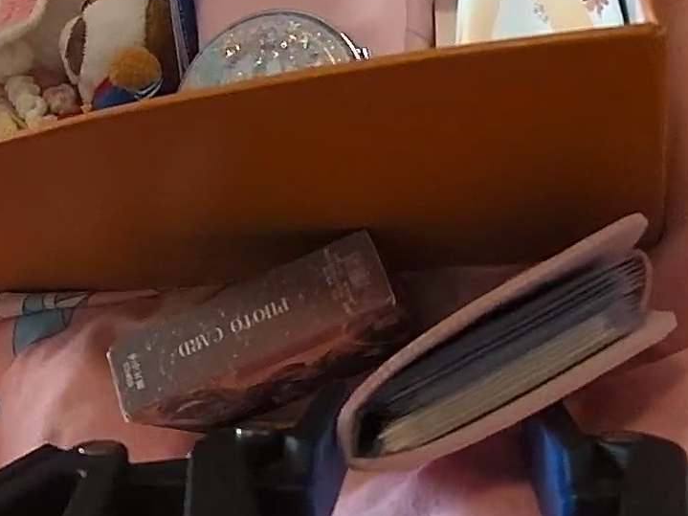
For horizontal centring in the image, the pink card holder at (514, 343) has to move to the left.
direction to move the pink card holder at (514, 343) to reach the orange box at (264, 171), left or right: left
the glittery photo card box at (255, 343) is the destination; in depth from the camera, the pink card holder at (514, 343) goes farther
For the glittery photo card box at (255, 343) to get to the pink card holder at (514, 343), it must be dragged across the image to the right.
The pink card holder at (514, 343) is the target; the vertical direction the orange box at (264, 171) needs to travel in the image is down.
